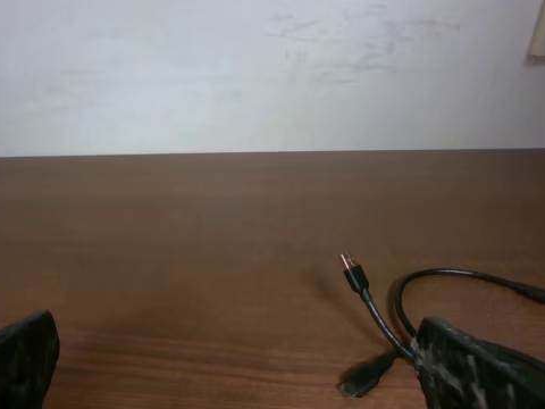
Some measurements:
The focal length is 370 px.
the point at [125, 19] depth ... 53.6 cm.
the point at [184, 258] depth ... 39.3 cm.
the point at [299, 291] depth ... 34.7 cm.
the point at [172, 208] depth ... 48.1 cm.
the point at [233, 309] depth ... 32.9 cm.
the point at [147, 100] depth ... 59.6 cm.
